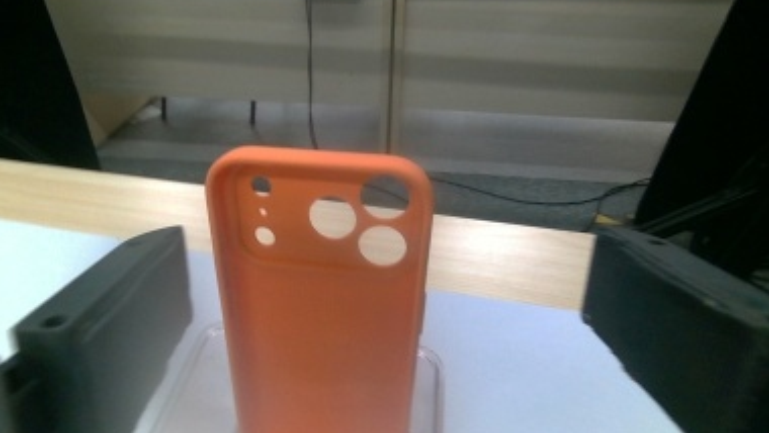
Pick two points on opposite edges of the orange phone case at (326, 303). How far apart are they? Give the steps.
Physical size ≈ 7.6 cm
Endpoints: (221, 303), (423, 303)
Size in pixels = 423 - 221 = 202 px
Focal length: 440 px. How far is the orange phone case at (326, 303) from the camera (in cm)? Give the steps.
Depth = focal length × physical size / size in pixels = 440 × 7.6 / 202 = 16.6 cm
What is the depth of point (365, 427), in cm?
18.9
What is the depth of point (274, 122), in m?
1.911
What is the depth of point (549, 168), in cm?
158.6
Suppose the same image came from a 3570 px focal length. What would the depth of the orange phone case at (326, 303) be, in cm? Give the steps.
Depth = focal length × physical size / size in pixels = 3570 × 7.6 / 202 = 134.3 cm
